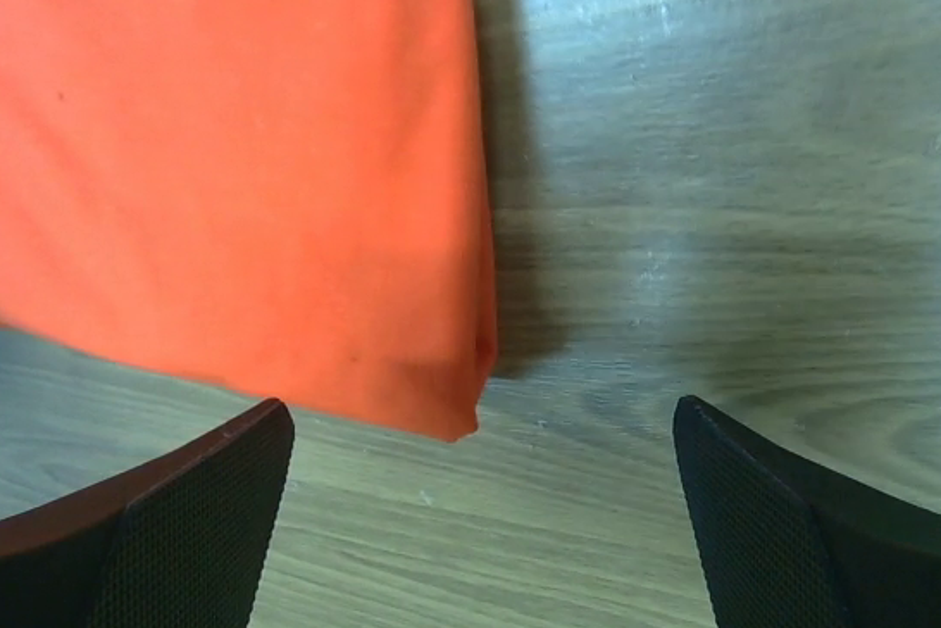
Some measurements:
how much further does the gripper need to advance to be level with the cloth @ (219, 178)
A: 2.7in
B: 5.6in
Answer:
A
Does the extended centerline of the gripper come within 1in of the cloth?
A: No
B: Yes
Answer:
A
